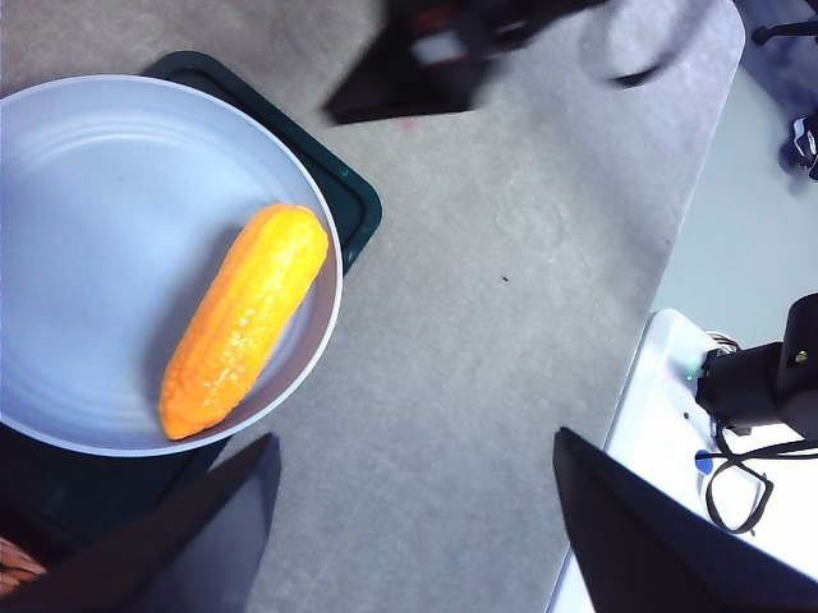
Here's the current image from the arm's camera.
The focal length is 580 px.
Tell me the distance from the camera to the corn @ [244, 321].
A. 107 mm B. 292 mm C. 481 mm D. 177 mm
B. 292 mm
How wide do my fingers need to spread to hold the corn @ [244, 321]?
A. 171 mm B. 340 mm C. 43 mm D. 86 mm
C. 43 mm
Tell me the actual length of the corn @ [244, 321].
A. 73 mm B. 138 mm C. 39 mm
B. 138 mm
